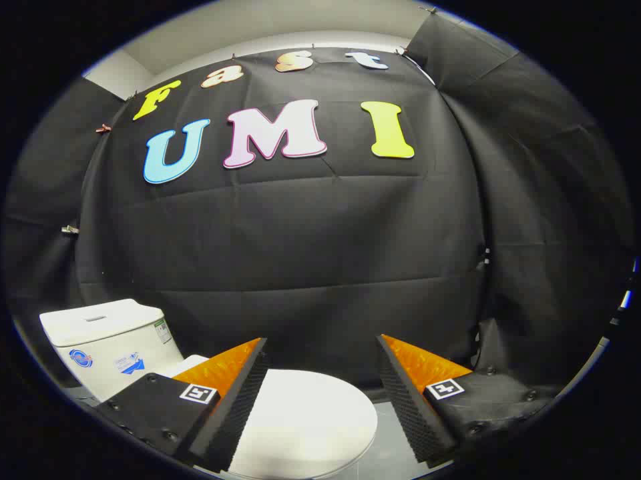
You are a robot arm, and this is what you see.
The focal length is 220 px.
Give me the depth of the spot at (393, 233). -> 616mm
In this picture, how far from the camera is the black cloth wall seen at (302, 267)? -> 609mm
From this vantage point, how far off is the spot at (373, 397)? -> 599mm
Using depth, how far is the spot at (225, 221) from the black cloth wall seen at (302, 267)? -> 281mm
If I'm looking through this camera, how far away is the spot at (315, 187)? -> 612mm
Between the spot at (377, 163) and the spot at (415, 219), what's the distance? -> 233mm
